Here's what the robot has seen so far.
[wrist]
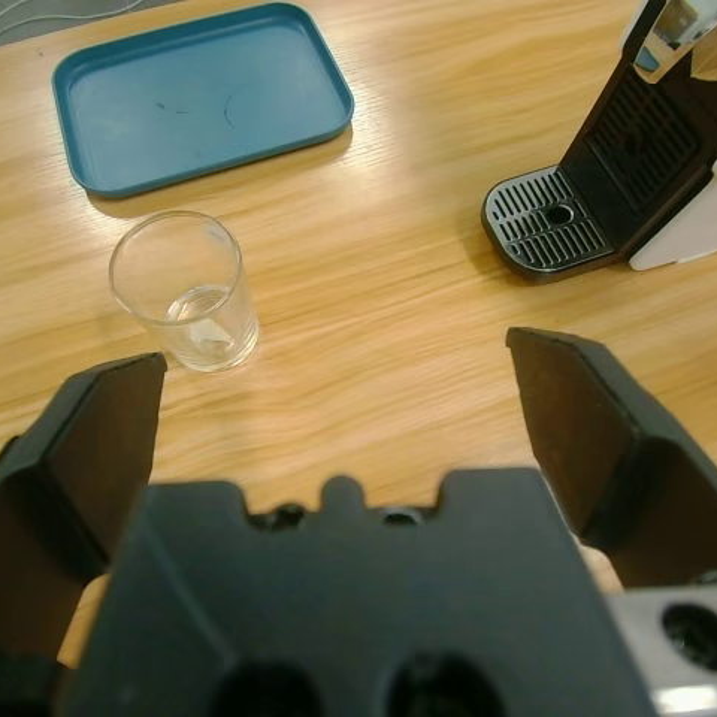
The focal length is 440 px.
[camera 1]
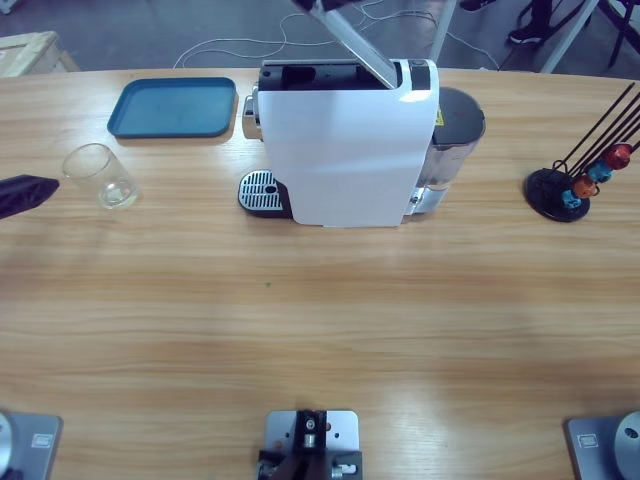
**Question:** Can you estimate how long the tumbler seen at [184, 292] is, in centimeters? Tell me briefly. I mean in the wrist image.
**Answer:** About 10.2 cm.

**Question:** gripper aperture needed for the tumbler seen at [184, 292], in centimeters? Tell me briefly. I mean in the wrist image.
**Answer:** 7.0 cm

